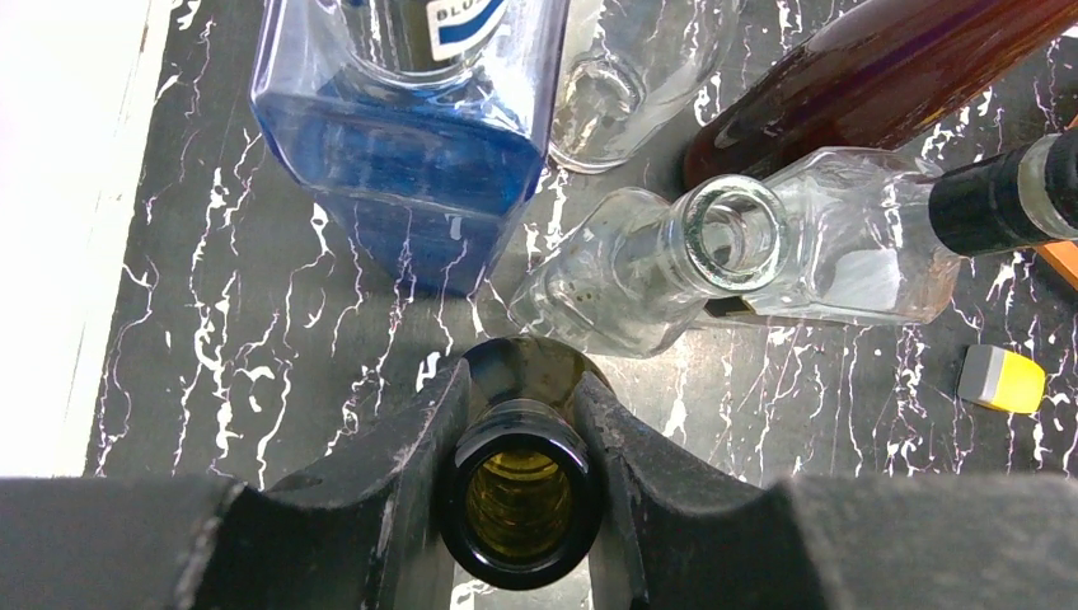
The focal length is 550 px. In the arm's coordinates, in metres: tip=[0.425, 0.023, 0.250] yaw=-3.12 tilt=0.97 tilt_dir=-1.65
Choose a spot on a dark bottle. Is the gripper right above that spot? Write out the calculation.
Dark bottle: at (518, 502)
Where the gripper would land: (520, 375)
Offset right in the picture ≈ -0.005 m
Offset up in the picture ≈ -0.026 m
Picture right, in the arm's axes = (cos(yaw), sin(yaw)) = (cos(-3.12), sin(-3.12)) = (-1.000, -0.022)
Picture up, in the arm's axes = (-sin(yaw), cos(yaw)) = (0.022, -1.000)
Move = offset right * picture right + offset up * picture up = -0.005 * (-1.000, -0.022) + (-0.026) * (0.022, -1.000) = (0.004, 0.026) m
Target = tip + move = (0.425, 0.023) + (0.004, 0.026) = (0.429, 0.049) m
Distance to move = sqrt(0.004^2 + 0.026^2) = 0.026 m
Lined up (within 0.02 m)? 0.026 >= 0.02, so no
